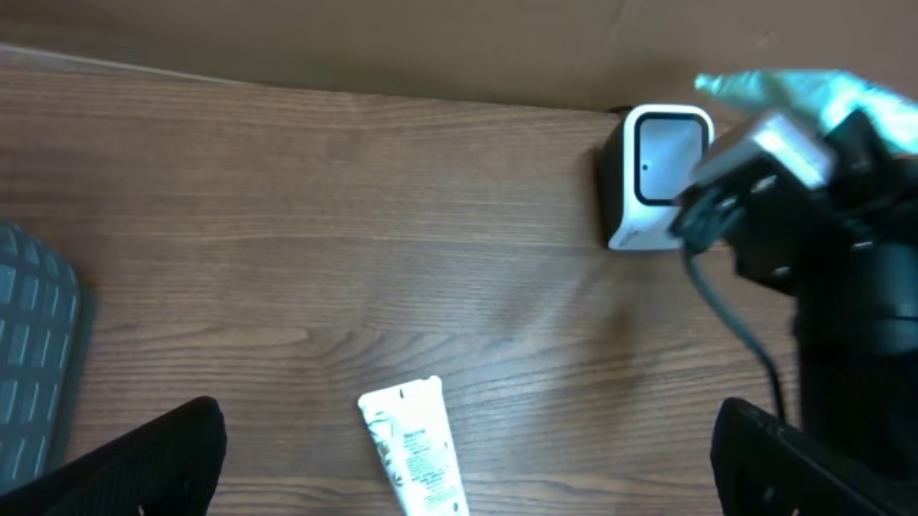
Identify whether the white tube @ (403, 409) is left or right of the gripper in the image.
left
How much further along its pointing direction must the tool tip go to reach the level of the white tube? Answer in cm.
21.8 cm
